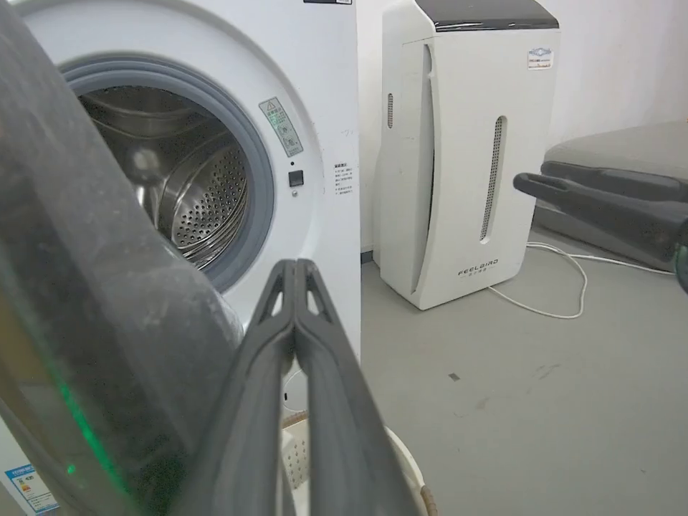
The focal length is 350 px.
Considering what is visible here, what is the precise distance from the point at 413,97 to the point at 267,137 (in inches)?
17.67

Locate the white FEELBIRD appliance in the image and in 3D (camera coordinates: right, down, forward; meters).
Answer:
(463,144), at (0.260, -0.252, 0.799)

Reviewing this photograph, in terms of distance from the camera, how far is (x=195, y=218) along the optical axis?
2.590 feet

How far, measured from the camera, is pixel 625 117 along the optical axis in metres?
1.450

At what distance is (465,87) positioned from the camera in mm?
745

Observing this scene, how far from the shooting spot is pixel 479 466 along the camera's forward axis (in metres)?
0.619

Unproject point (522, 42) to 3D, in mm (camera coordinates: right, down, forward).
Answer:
(378, -458, 760)

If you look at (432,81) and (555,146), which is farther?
(555,146)

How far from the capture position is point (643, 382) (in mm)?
783

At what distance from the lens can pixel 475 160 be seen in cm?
83.3

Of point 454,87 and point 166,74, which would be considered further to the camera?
point 454,87

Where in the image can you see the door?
(26, 251)

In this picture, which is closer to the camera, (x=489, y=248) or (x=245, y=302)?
(x=245, y=302)

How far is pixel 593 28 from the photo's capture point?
1202 mm

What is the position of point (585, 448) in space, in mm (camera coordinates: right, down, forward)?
(423, 335, 653)

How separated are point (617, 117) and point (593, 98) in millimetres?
184

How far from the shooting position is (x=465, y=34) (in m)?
0.701

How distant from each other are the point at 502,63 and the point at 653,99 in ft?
3.939

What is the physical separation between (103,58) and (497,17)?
0.742 metres
